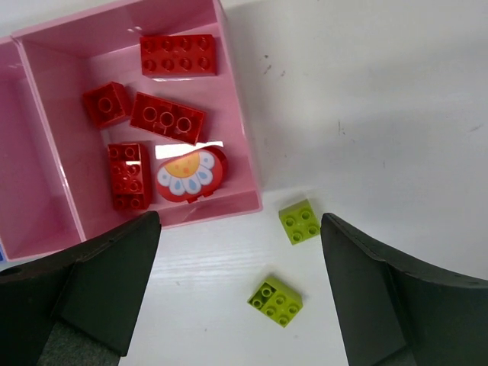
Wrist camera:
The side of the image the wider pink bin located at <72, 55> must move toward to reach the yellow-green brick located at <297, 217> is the right.
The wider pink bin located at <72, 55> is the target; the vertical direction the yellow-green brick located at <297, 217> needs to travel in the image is up.
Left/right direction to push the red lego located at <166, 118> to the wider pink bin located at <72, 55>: left.
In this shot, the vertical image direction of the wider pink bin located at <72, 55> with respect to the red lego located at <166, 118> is up.
